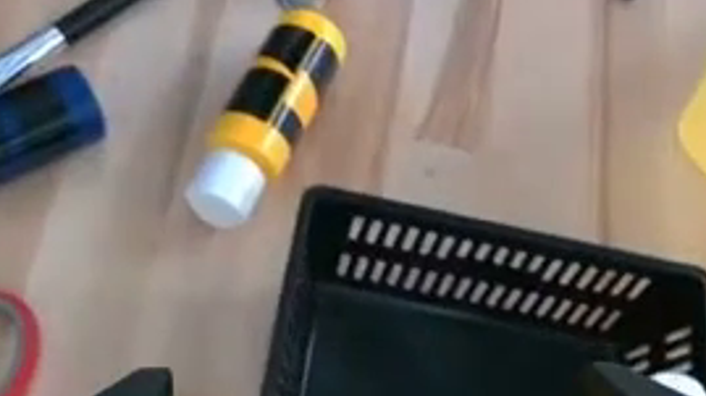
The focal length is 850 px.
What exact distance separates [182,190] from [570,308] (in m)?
0.165

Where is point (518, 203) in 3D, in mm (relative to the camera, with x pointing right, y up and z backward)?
(72, -3, -382)

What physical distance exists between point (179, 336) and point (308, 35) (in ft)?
0.446

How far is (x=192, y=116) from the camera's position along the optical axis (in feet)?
1.229

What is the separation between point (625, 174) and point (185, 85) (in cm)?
20.4

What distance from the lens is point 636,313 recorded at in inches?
13.17

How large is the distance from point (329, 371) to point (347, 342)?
0.014 meters

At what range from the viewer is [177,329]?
32.8 centimetres

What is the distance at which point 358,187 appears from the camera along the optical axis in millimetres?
372

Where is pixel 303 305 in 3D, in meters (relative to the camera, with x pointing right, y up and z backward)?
(-0.018, -0.039, -0.309)

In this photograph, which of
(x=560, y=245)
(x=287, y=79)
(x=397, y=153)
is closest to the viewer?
(x=560, y=245)

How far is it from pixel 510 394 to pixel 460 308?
3.9cm

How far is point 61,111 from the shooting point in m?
0.333

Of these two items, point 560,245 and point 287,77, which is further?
point 287,77

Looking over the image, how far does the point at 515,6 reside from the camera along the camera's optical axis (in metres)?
0.437

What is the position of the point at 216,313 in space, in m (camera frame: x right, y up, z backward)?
(-0.054, -0.046, -0.333)

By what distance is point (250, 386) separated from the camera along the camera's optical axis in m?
0.322

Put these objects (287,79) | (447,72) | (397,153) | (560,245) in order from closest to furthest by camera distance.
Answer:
1. (560,245)
2. (287,79)
3. (397,153)
4. (447,72)

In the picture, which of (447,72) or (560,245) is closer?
(560,245)

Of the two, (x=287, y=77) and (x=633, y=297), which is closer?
(x=633, y=297)

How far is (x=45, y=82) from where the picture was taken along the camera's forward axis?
0.335 m

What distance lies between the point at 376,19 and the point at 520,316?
16.1 cm

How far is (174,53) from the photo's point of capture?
388mm
